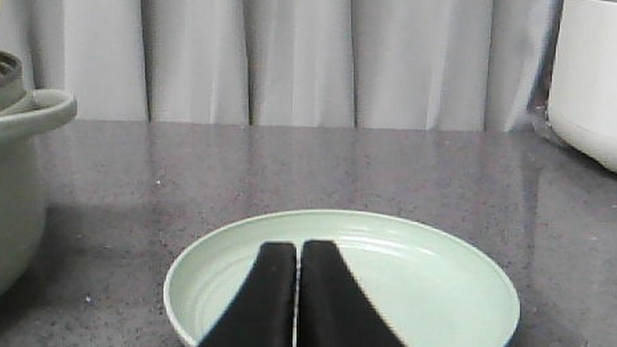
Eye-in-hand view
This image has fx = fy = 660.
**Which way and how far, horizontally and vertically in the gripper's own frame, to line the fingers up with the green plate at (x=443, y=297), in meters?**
0.085 meters to the right, then 0.163 meters down.

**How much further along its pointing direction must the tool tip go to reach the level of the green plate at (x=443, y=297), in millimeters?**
About 224 millimeters.

